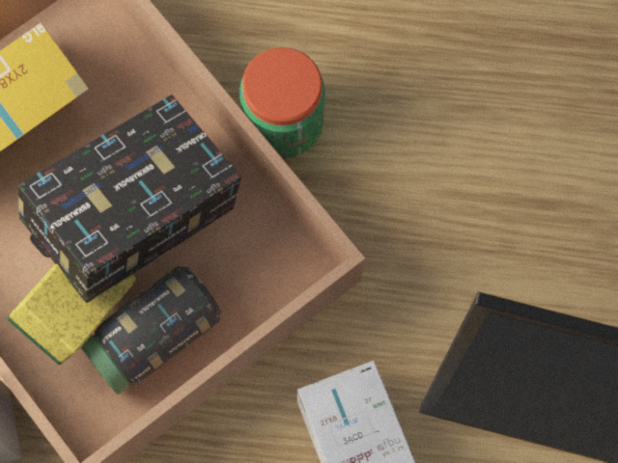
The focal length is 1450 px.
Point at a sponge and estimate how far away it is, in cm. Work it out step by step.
Location: (63, 313)
Opposite edges: (45, 275), (100, 323)
Span in pixels = sqrt((100 - 45)^2 + (323 - 275)^2) = 73 px
Actual span ≈ 6.1 cm
Depth = focal length * actual span / span in pixels = 1450 * 6.1 / 73 = 121.2 cm
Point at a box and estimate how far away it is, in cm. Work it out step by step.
Location: (127, 197)
Opposite edges: (44, 249), (211, 142)
Span in pixels = sqrt((211 - 44)^2 + (249 - 142)^2) = 198 px
Actual span ≈ 16.7 cm
Depth = focal length * actual span / span in pixels = 1450 * 16.7 / 198 = 122.3 cm
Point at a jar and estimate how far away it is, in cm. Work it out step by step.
Location: (284, 99)
Opposite edges: (255, 125), (319, 72)
Span in pixels = sqrt((319 - 255)^2 + (125 - 72)^2) = 83 px
Actual span ≈ 7.2 cm
Depth = focal length * actual span / span in pixels = 1450 * 7.2 / 83 = 125.8 cm
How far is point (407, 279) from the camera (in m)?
1.30
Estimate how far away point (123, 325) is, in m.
1.22
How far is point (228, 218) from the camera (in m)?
1.31
